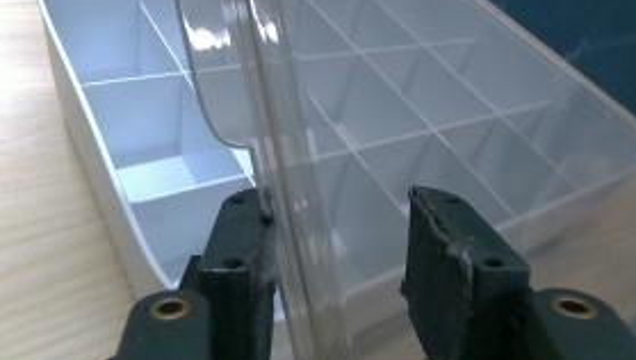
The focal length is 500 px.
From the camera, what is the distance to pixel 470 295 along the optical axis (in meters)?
0.077

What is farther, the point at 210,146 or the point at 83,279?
the point at 210,146

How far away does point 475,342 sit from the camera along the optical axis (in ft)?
0.254

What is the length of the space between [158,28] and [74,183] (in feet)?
0.340

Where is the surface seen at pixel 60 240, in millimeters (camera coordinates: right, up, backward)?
(-129, -30, -241)

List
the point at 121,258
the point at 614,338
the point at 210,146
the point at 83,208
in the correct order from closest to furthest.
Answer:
the point at 614,338 → the point at 121,258 → the point at 83,208 → the point at 210,146

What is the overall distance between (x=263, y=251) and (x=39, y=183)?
223 millimetres

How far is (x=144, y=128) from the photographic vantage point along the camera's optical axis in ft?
0.917

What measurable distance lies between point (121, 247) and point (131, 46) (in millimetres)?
150

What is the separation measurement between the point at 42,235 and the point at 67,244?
0.043 ft

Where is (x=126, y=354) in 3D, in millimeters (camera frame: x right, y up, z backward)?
(-24, -21, -59)

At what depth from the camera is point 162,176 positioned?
11.31 inches

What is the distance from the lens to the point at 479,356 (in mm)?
78

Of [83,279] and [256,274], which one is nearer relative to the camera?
[256,274]

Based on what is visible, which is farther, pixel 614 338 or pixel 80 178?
pixel 80 178

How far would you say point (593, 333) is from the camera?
6.5 centimetres

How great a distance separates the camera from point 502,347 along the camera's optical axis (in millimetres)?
78

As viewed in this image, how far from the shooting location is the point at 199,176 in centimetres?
29.5

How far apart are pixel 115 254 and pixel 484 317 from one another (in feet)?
0.699

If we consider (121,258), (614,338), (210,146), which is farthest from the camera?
(210,146)

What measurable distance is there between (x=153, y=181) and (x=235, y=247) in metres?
0.219

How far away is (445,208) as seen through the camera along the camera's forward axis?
0.314 ft

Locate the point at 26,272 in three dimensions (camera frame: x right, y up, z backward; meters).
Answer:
(-0.137, -0.043, -0.226)
